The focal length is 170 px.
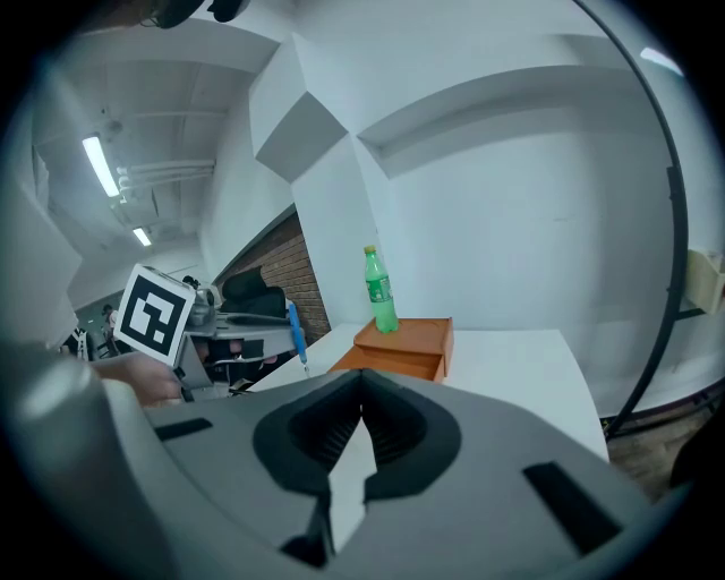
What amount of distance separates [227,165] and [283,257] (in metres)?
1.311

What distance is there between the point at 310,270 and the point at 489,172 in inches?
43.39

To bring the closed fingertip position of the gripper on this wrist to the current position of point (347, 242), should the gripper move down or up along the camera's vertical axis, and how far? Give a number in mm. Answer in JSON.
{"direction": "up", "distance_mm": 224}

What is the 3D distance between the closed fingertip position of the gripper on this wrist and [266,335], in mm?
108

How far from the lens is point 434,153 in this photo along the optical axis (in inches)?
19.44

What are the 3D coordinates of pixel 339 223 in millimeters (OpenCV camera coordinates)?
(-89, -246, 628)

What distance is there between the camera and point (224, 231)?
5.809ft

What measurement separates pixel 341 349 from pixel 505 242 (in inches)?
26.36

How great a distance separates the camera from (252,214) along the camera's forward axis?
46.65 inches

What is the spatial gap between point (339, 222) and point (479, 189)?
20.28 inches

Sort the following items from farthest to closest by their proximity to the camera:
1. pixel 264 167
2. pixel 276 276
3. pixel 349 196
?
pixel 276 276 → pixel 264 167 → pixel 349 196

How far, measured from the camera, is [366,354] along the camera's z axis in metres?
0.451

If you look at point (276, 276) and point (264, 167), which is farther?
point (276, 276)

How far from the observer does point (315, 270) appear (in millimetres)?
808

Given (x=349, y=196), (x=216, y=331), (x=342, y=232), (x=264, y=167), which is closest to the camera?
(x=216, y=331)

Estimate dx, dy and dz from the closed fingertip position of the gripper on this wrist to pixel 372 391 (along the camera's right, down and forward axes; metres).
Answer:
(0.013, 0.007, -0.016)

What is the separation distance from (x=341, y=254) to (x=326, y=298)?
0.257 meters

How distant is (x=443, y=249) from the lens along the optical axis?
1.979ft

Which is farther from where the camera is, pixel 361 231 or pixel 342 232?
pixel 342 232

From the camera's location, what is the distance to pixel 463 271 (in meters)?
0.582

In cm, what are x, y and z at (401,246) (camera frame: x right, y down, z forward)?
(15.7, -16.6, 66.3)

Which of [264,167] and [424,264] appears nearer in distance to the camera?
[424,264]

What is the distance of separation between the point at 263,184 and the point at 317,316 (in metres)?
1.052

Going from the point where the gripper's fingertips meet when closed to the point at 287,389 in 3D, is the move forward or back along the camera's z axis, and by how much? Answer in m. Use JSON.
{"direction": "back", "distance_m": 0.030}

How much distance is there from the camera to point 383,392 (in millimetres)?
81

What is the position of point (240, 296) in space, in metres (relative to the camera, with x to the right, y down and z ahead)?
(-0.737, 0.050, 0.907)

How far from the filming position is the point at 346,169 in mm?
529
